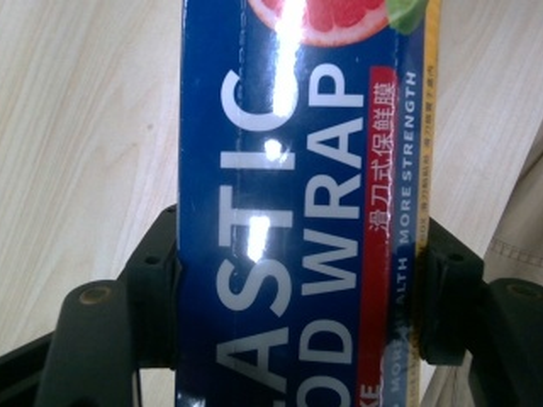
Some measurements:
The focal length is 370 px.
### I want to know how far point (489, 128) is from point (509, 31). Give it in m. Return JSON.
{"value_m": 0.062}

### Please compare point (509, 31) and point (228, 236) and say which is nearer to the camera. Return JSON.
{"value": "point (228, 236)"}

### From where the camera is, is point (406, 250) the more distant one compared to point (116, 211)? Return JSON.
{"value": false}

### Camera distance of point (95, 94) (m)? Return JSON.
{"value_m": 0.223}

